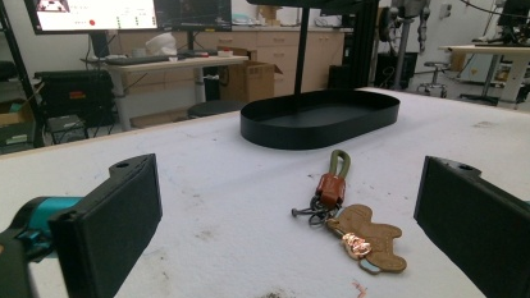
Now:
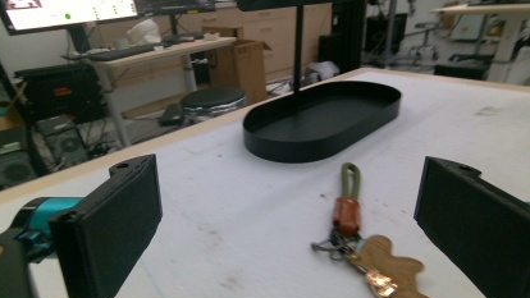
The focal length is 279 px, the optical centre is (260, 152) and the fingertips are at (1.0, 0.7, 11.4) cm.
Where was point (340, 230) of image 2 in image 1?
[322, 199]
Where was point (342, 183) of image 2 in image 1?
[330, 165]
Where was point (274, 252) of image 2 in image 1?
[253, 215]
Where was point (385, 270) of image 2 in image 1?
[363, 233]
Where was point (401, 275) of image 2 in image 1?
[378, 239]
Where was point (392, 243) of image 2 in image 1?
[372, 212]
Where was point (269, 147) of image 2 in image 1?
[263, 133]
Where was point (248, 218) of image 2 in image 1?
[233, 187]
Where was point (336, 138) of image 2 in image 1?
[330, 131]
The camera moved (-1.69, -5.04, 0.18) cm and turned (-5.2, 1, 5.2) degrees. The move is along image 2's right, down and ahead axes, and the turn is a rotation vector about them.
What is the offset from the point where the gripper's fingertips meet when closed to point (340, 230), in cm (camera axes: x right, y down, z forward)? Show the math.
In image 1: (322, 199)
Lens distortion: small
With the camera's turn undone = (322, 199) rotated by (5.2, -1, -5.2) degrees = (319, 168)
Disparity in y = 168 - 230 = -62 px
Pixels from centre = 168 - 152 = 16 px
Depth = (focal length · move down - pixels from centre · move ahead) / disparity = (279 · (-5.04) - 16 · 0.18) / (-62) = (-1406.16 - 2.88) / (-62) = -1409.04 / (-62) = 22.7 cm
Right of the camera = (x - centre x) · depth / focal length = (340 - 260) · 22.7 / 279 = 6.5 cm
Down from the camera = (y - centre y) · depth / focal length = (230 - 152) · 22.7 / 279 = 6.3 cm
Offset = (right, down, depth) - fingertips = (6.5, 6.3, 22.7) - (1.0, 0.7, 11.4) = (5.5, 5.6, 11.3) cm
Between the fingers? no
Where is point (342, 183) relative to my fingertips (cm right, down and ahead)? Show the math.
In image 1: (330, 165)
Lens distortion: small
With the camera's turn undone = (330, 165) rotated by (5.2, -1, -5.2) degrees = (325, 134)
Disparity in y = 134 - 183 = -49 px
Pixels from centre = 134 - 152 = -18 px
Depth = (focal length · move down - pixels from centre · move ahead) / disparity = (279 · (-5.04) - (-18) · 0.18) / (-49) = (-1406.16 - (-3.24)) / (-49) = -1402.92 / (-49) = 28.6 cm
Right of the camera = (x - centre x) · depth / focal length = (342 - 260) · 28.6 / 279 = 8.4 cm
Down from the camera = (y - centre y) · depth / focal length = (183 - 152) · 28.6 / 279 = 3.2 cm
Offset = (right, down, depth) - fingertips = (8.4, 3.2, 28.6) - (1.0, 0.7, 11.4) = (7.4, 2.5, 17.2) cm
Between the fingers? no
